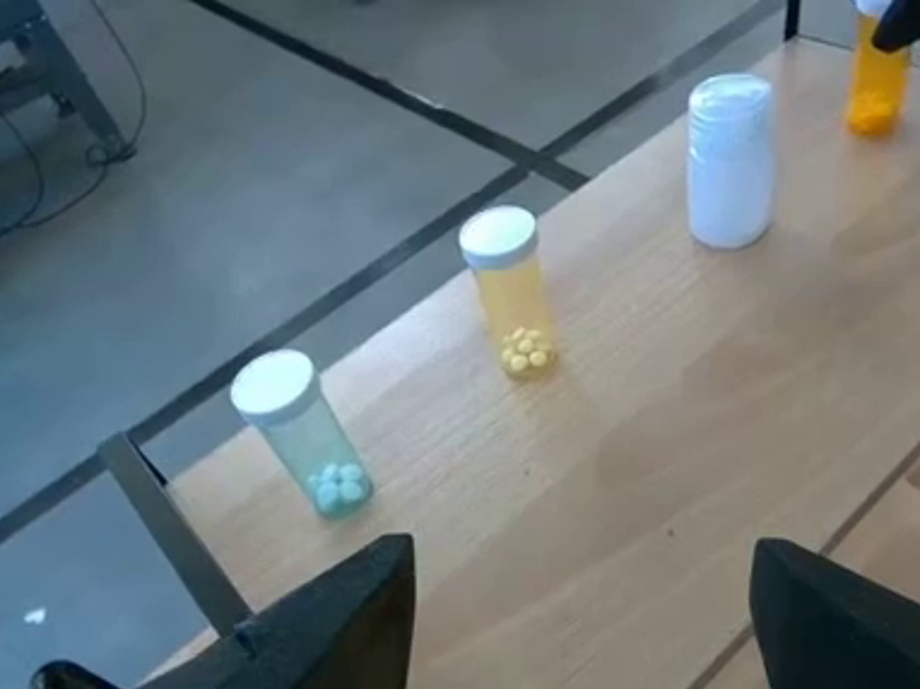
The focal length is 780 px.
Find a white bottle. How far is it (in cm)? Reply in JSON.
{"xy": [733, 97], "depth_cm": 28.9}
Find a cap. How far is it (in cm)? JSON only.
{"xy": [499, 237], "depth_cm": 26.0}
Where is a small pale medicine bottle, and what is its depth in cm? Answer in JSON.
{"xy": [278, 398], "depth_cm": 23.3}
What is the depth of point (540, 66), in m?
2.496
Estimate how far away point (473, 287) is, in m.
0.342
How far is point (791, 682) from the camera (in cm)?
9.3
